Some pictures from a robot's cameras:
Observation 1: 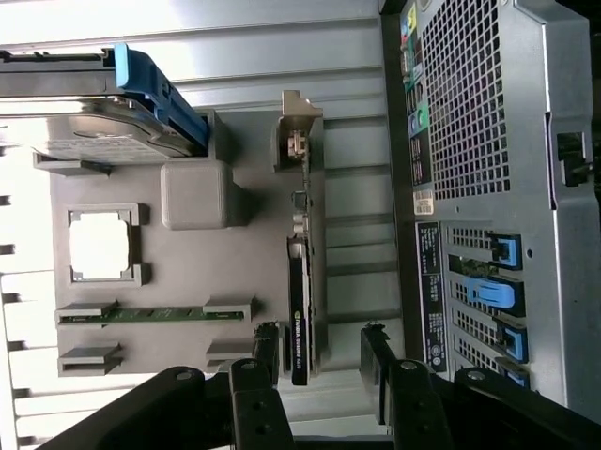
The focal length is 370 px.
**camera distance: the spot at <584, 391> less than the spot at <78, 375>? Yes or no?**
Yes

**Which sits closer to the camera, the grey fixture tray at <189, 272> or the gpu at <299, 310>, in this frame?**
The gpu

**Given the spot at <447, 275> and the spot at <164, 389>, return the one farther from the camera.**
The spot at <447, 275>

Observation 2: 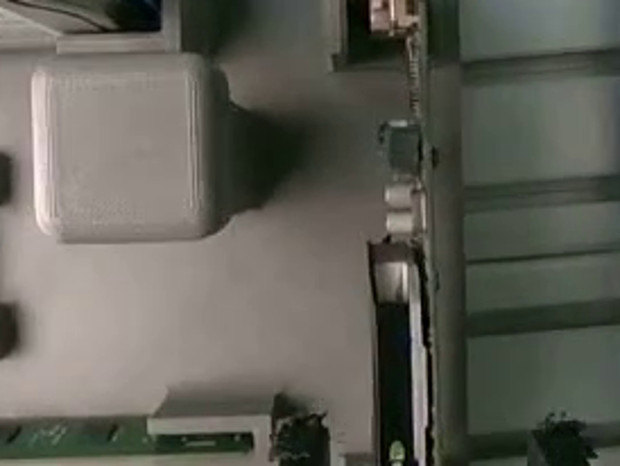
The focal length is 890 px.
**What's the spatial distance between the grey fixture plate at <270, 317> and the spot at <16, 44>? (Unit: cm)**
11.1 centimeters

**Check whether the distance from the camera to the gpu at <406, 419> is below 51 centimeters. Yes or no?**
Yes

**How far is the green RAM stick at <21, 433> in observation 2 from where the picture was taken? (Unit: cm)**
27.7 centimeters

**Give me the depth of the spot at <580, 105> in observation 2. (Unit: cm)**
27.5 centimeters

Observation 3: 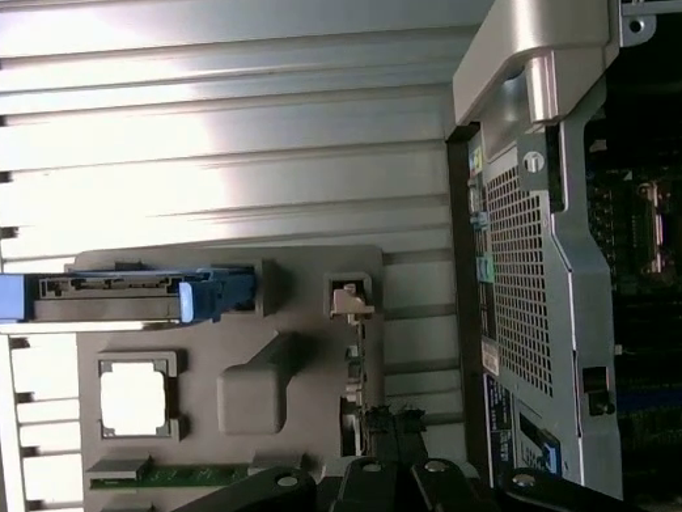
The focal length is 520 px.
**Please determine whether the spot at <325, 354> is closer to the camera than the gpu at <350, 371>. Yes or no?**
No

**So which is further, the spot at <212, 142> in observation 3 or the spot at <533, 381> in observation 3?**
The spot at <212, 142> in observation 3

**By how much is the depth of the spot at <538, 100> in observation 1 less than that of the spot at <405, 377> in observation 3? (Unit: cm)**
23.4 centimeters

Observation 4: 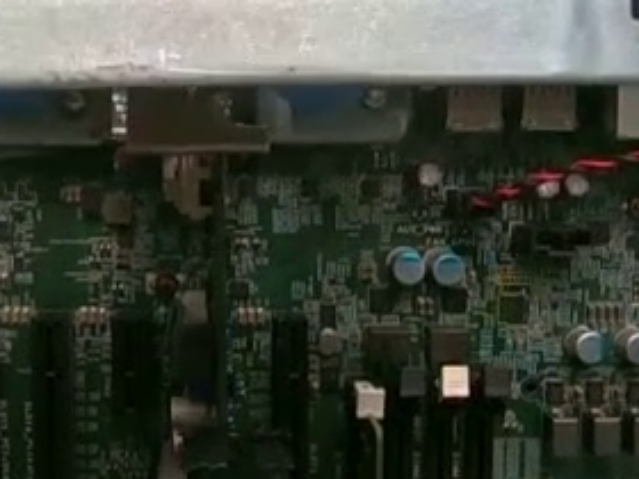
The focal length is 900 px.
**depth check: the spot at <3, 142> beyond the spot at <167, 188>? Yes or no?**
No

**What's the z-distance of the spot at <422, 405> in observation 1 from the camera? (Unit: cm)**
8.4 centimeters

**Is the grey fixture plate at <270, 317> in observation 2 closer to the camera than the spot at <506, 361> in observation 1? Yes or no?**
No

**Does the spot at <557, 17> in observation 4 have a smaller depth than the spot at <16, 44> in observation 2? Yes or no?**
Yes

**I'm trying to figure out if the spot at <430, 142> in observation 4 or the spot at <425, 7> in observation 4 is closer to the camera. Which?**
The spot at <425, 7> in observation 4

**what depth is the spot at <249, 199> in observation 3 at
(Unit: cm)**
37.6 centimeters

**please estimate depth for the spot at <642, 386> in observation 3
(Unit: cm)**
34.4 centimeters

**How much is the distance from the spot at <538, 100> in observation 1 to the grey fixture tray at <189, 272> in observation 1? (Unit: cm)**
25.3 centimeters

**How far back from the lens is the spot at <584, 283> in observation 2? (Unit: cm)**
27.9 centimeters

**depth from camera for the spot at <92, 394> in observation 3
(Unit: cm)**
36.7 centimeters

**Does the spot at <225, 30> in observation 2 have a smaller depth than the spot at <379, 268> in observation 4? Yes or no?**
No

